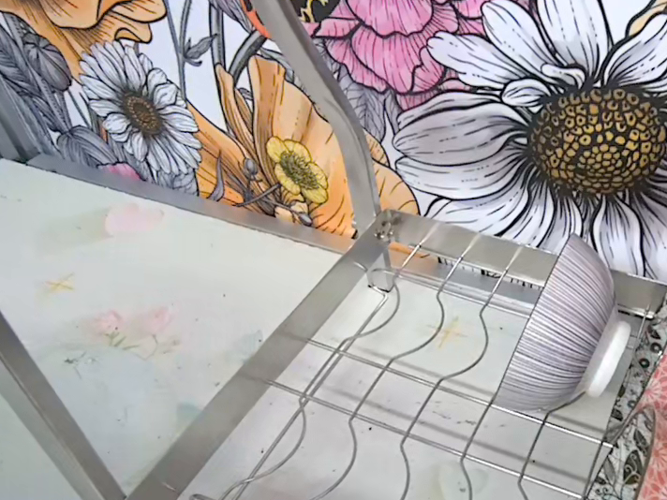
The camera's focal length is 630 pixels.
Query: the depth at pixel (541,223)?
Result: About 51.3 cm
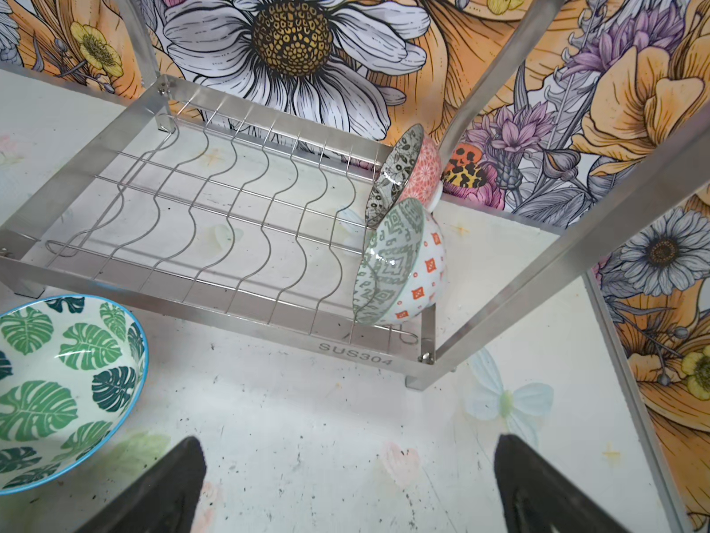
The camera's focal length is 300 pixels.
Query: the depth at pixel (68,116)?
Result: About 40.6 cm
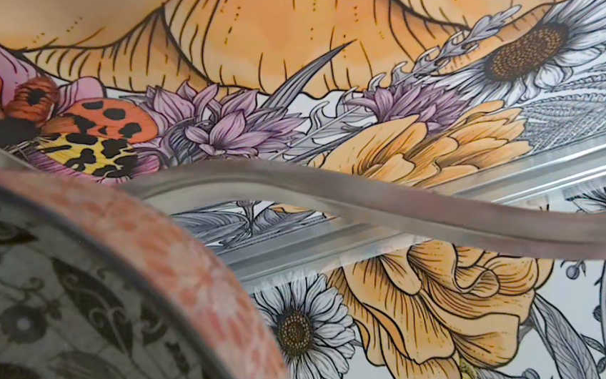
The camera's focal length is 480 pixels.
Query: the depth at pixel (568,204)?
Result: About 49.5 cm
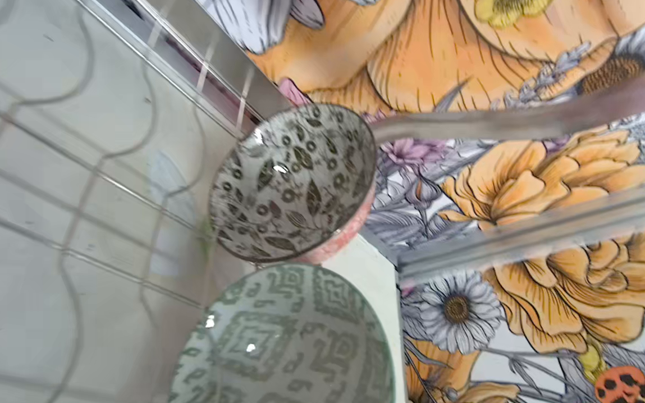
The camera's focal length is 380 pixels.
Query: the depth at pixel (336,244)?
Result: About 21.9 cm
